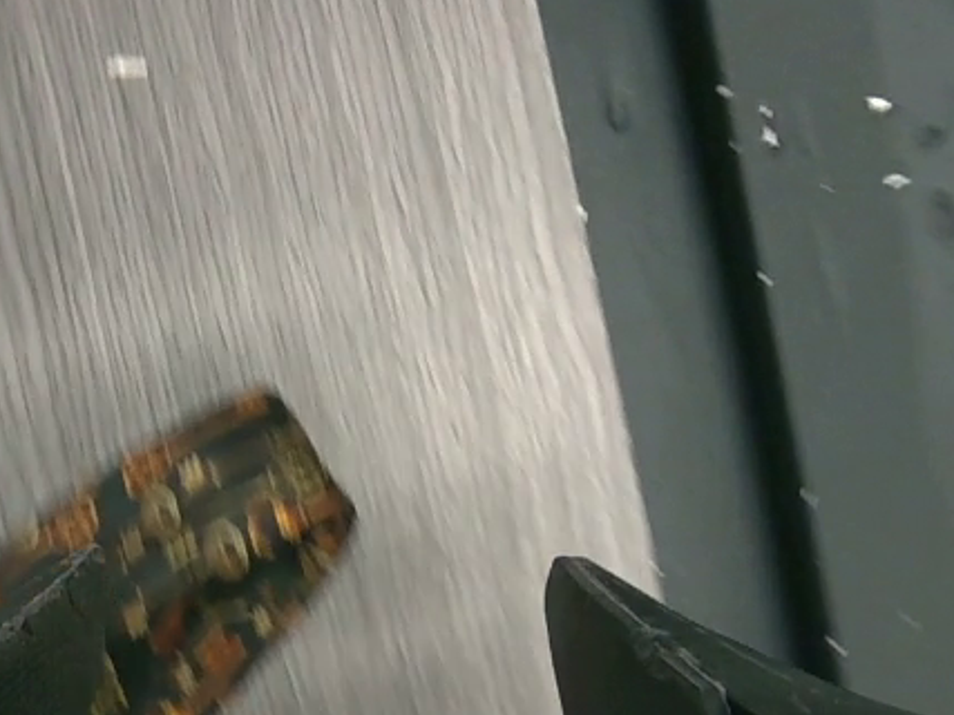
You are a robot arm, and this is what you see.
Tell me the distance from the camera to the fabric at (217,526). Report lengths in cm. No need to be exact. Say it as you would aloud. Seventeen centimetres
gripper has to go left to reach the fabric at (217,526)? Yep
